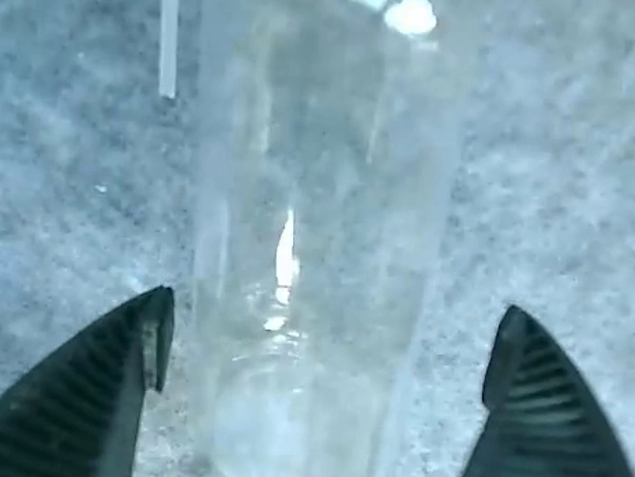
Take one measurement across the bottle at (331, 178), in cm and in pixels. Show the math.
Real size ≈ 5.3 cm
Edge pixels: (199, 175), (450, 182)
Apparent size = √((450 - 199)² + (182 - 175)²) = 251 px
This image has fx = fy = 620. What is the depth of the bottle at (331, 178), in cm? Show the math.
Depth = focal length × real size / apparent size = 620 × 5.3 / 251 = 13.1 cm
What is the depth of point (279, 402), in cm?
15.2
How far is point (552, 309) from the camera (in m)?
0.14
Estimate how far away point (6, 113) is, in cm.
12.5
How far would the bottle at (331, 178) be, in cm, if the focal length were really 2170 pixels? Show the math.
Depth = focal length × real size / apparent size = 2170 × 5.3 / 251 = 45.8 cm
